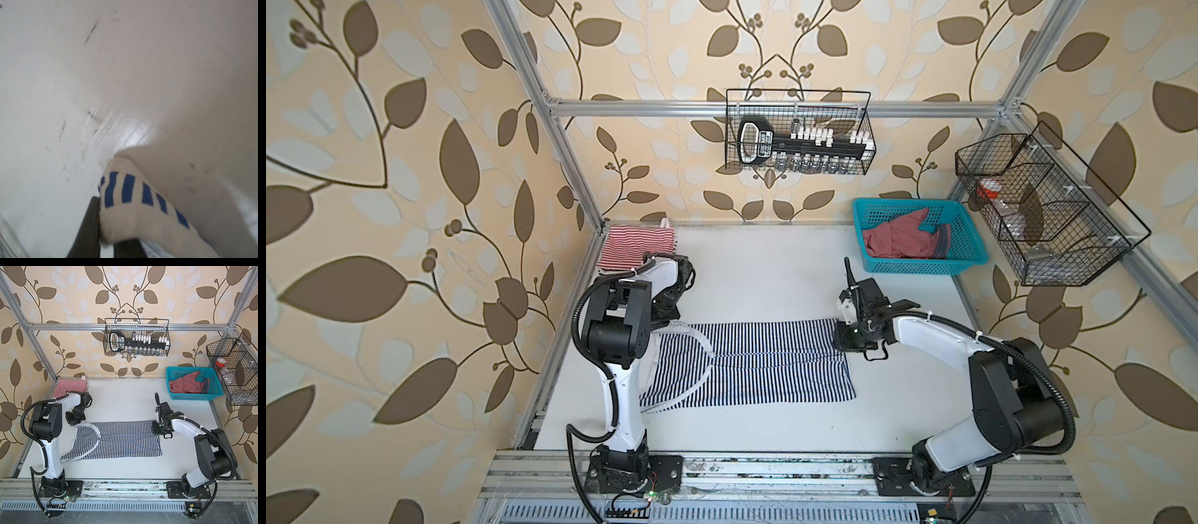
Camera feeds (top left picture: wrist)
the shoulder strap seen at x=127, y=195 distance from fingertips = 2.4 cm.
